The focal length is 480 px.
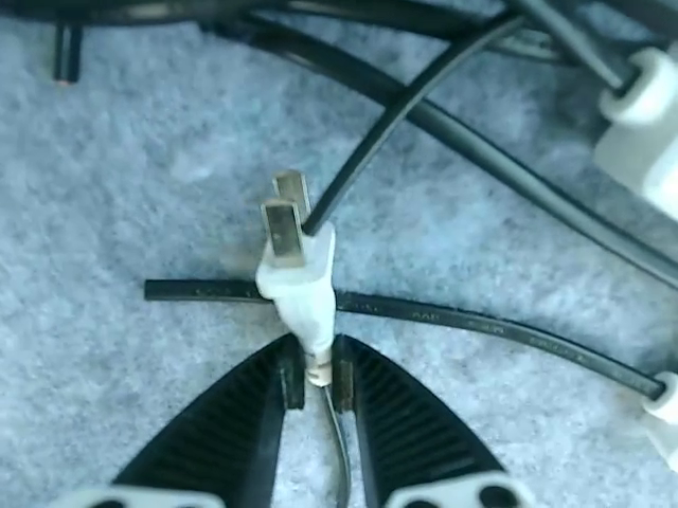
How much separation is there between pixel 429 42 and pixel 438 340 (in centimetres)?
7.9

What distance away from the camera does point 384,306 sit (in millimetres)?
129

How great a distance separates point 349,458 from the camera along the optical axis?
0.153 m

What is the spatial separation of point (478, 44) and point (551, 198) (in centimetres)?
3.8

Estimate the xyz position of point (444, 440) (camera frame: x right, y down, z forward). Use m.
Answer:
(0.018, 0.035, 0.089)

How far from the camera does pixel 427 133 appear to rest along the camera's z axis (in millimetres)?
112

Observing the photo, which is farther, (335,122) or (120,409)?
(120,409)

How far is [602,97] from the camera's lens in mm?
105

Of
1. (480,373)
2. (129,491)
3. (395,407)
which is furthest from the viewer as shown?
(480,373)

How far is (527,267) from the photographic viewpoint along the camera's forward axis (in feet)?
0.419

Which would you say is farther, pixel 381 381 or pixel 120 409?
pixel 120 409

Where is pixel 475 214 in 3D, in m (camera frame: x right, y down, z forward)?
(0.032, -0.010, 0.121)

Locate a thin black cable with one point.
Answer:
[456, 318]

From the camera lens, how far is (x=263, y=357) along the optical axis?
113 millimetres

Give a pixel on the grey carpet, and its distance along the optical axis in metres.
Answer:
(128,168), 0.115 metres

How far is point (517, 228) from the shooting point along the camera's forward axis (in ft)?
0.403

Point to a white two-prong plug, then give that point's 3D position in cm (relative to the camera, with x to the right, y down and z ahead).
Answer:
(296,265), at (-1.1, 0.2, 10.2)

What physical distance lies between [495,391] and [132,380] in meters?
0.108

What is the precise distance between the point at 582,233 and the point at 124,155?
110mm

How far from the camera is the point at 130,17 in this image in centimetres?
9.6
